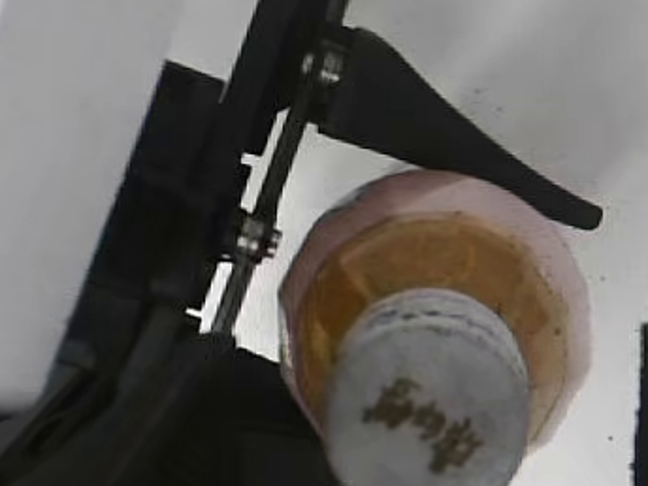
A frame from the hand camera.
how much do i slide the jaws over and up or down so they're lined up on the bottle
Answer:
Approximately 0 millimeters to the left and 1 millimeter up.
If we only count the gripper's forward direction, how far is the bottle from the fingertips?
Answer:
Around 25 millimeters forward.
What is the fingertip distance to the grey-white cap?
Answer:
10 millimeters, roughly.
